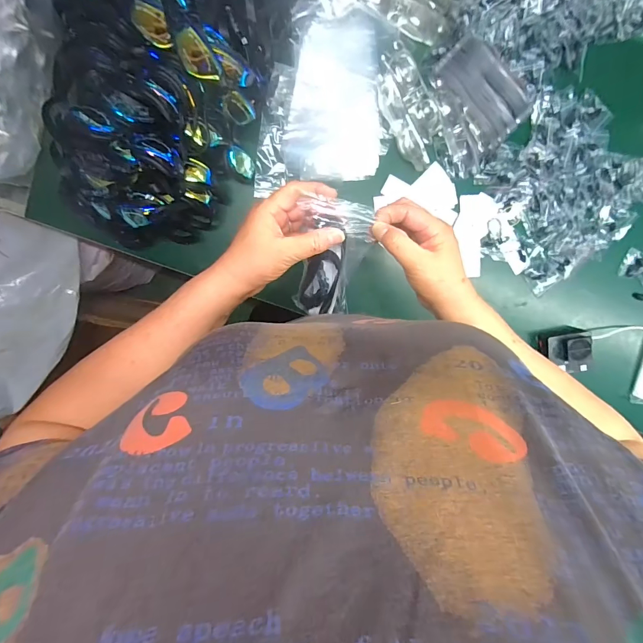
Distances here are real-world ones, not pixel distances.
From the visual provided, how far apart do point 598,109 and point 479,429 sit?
675mm

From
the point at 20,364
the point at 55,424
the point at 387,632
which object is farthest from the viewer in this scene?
the point at 20,364

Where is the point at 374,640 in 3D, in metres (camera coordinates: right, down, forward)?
(0.017, 0.098, 0.115)

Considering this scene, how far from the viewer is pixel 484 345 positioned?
234mm

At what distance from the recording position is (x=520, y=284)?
24.69 inches

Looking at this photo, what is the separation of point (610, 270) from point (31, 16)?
100.9 centimetres

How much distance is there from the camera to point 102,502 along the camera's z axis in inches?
6.13

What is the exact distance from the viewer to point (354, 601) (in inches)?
4.86

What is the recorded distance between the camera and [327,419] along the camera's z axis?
0.19m

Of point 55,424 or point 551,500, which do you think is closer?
point 551,500

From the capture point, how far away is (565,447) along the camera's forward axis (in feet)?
0.58

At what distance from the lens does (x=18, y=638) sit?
0.405ft

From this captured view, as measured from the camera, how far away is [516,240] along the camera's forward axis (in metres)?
0.60

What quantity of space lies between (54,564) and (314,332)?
6.58 inches

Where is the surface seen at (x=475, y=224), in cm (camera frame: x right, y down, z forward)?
(26.7, -17.0, 60.7)

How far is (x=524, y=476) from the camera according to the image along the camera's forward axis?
0.530ft

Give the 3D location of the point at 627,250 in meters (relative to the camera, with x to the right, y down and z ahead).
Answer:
(0.539, -0.126, 0.614)

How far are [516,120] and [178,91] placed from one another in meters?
0.50

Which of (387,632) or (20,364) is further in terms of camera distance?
(20,364)

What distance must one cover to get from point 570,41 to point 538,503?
0.70m

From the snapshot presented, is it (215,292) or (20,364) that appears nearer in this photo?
(215,292)

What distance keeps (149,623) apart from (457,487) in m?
0.12

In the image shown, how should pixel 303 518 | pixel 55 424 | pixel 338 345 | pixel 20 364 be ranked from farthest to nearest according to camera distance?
1. pixel 20 364
2. pixel 55 424
3. pixel 338 345
4. pixel 303 518
